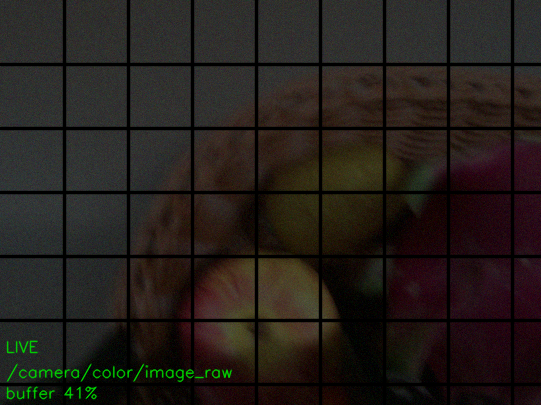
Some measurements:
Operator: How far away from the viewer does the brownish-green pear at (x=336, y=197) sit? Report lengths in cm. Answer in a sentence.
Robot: The camera is 15.7 centimetres from the brownish-green pear at (x=336, y=197).
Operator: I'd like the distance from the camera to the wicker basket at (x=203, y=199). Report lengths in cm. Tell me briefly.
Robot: Close to 15.5 centimetres.
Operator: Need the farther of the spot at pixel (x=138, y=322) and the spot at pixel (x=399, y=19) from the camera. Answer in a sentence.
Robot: The spot at pixel (x=399, y=19) is further.
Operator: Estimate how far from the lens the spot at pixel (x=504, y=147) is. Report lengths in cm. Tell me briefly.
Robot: Close to 15.5 centimetres.
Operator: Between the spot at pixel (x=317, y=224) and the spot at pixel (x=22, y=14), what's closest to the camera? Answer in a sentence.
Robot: The spot at pixel (x=317, y=224) is nearer.
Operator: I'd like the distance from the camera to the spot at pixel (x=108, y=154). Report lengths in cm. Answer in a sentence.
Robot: The camera is 21.0 centimetres from the spot at pixel (x=108, y=154).
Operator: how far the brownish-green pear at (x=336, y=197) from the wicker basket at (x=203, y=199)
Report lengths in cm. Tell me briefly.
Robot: About 5.6 centimetres apart.
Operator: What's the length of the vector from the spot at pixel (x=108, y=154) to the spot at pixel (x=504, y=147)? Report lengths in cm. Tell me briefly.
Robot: Around 19.6 centimetres.
